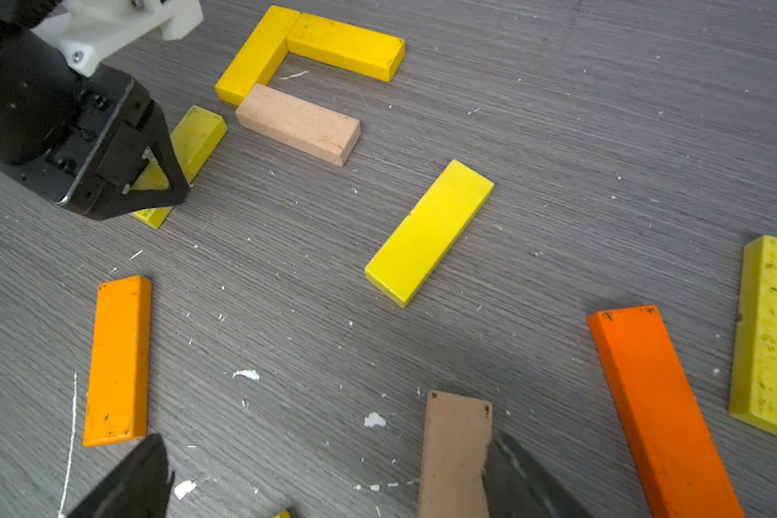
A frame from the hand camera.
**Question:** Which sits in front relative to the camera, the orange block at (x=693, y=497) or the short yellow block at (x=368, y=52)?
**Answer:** The orange block

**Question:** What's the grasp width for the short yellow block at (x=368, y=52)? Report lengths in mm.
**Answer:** 34 mm

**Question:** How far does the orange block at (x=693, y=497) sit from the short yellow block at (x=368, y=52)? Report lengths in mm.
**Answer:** 291 mm

